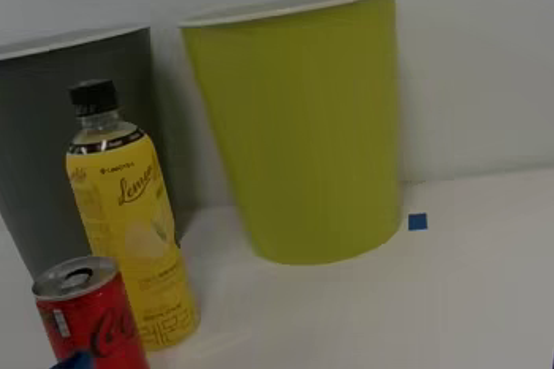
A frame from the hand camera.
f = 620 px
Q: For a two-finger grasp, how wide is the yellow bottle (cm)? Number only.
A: 6.3
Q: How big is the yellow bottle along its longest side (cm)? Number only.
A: 20.9
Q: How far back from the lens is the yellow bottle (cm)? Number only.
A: 44.4
